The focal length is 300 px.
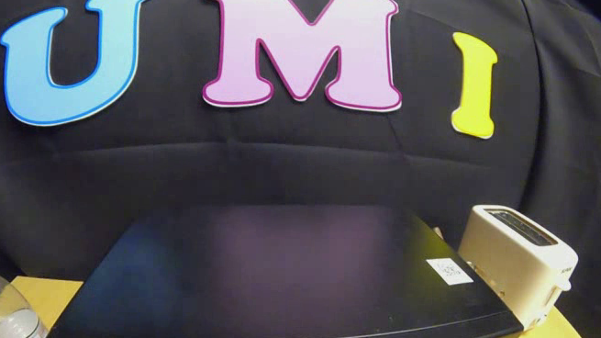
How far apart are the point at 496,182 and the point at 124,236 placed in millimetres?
829

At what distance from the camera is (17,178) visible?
39.9cm

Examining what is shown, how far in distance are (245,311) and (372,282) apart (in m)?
0.092

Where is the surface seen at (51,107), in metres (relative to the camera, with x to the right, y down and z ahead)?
(-0.428, -0.169, 0.398)

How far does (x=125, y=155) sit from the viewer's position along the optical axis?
46.2cm

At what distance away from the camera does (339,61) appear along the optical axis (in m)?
0.516

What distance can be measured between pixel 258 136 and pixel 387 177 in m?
0.270

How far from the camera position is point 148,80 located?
444mm

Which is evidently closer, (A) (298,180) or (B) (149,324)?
(B) (149,324)

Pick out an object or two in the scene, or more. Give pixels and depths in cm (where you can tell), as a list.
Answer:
- black toaster oven (274, 287): 17.6 cm
- clear water bottle (10, 319)
- white pop-up toaster (517, 259): 33.7 cm

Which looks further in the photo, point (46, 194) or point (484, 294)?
point (46, 194)

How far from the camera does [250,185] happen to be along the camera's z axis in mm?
530

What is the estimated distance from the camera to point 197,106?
478mm

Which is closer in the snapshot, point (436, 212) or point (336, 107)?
point (336, 107)

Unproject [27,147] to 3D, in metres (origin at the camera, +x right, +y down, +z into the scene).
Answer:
(-0.500, -0.095, 0.396)

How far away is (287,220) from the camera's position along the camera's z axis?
0.922 ft

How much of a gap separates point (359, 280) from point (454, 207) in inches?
22.83

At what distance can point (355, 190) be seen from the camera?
1.916 feet
